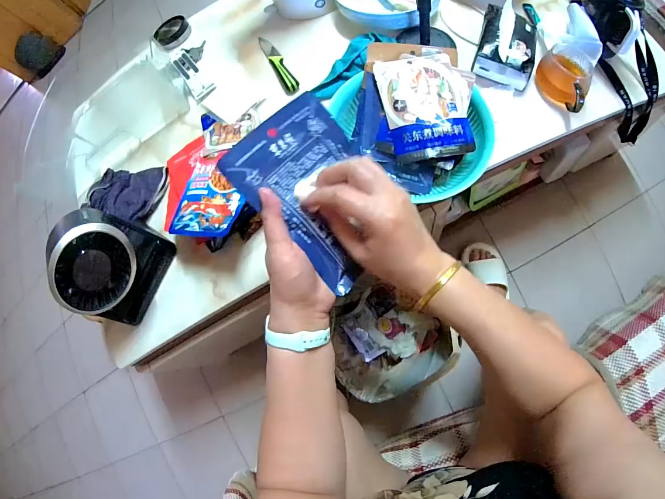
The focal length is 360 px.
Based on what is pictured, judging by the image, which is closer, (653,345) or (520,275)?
(653,345)

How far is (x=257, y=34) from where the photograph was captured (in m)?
0.657

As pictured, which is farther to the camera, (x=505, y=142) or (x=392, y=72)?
(x=505, y=142)

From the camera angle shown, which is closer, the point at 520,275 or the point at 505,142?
the point at 505,142

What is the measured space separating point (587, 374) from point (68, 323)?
5.192 feet

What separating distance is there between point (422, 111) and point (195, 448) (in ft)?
3.519

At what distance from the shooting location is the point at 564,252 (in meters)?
0.832

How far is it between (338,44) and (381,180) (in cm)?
43.5

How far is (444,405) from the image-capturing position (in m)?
0.824

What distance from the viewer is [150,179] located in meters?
0.602

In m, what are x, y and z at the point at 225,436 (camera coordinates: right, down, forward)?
(-0.328, 0.545, 0.933)

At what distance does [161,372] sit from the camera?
1004 mm

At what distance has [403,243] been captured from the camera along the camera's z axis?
30.7 centimetres

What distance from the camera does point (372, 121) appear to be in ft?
1.550

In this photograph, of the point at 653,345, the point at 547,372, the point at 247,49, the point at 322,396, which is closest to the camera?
the point at 547,372

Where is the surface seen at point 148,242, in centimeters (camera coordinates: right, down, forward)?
(-30.5, -2.2, 54.2)

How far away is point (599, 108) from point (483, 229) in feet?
1.530

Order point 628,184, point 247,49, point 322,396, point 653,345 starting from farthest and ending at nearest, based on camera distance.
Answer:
point 628,184 → point 247,49 → point 653,345 → point 322,396

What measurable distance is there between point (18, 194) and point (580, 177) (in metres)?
2.417

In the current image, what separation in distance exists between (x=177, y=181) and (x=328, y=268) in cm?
35.1

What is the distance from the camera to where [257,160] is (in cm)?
32.6

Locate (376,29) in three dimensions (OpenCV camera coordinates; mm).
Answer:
(76, -410, 568)

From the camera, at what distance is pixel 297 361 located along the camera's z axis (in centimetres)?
33.9
